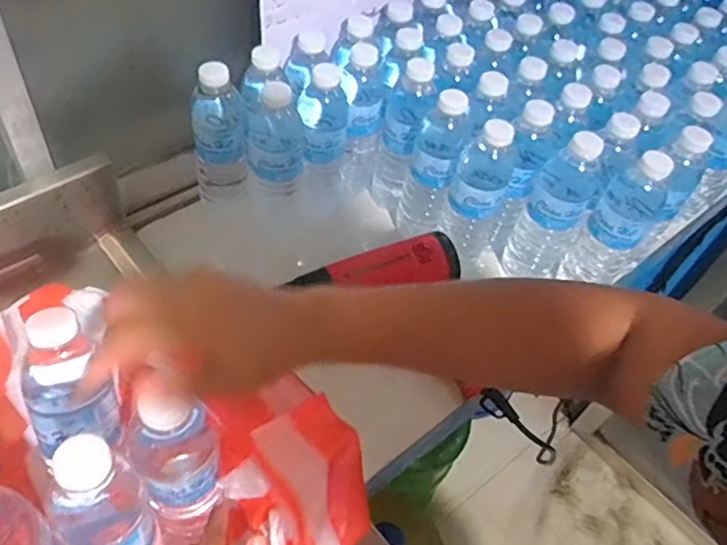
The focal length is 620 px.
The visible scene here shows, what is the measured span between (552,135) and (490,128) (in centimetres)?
11.0

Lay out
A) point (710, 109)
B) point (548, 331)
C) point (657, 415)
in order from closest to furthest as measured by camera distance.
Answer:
1. point (657, 415)
2. point (548, 331)
3. point (710, 109)

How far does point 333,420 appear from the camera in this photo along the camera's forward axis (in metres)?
0.385

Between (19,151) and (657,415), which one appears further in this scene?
(19,151)

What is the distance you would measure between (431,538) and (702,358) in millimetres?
844

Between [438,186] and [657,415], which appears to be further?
[438,186]

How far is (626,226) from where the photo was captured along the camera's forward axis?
67.3cm

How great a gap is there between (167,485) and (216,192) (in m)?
0.415

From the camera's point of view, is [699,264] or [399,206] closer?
[399,206]

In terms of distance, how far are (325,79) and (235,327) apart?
39.2cm

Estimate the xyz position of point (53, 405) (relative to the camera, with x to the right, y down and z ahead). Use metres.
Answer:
(-0.212, 0.091, 0.413)

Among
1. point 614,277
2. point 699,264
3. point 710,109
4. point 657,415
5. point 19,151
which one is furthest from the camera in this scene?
point 699,264

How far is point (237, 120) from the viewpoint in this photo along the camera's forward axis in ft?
2.220

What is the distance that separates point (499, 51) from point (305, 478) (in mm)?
590

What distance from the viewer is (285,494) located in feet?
1.156

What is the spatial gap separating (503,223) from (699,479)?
0.478 meters

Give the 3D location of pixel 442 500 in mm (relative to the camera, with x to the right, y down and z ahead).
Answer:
(180, 521, 1426)

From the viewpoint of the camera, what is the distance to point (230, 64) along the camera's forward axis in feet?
2.223

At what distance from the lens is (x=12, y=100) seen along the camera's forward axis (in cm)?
55.3

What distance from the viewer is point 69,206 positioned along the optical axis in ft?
2.063

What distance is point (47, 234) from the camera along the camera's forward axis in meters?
0.634

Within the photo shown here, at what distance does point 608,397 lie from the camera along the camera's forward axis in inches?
16.23

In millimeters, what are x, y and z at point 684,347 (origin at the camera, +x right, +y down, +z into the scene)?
(194, 45, 386)
